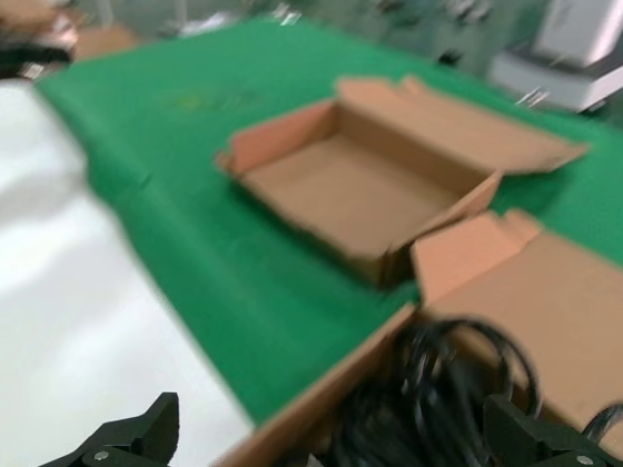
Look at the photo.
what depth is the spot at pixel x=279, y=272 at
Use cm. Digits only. 42.1
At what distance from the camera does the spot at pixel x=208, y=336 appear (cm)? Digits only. 37.3
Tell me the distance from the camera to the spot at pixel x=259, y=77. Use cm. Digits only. 77.8
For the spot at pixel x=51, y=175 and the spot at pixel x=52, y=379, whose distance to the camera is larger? spot at pixel x=51, y=175
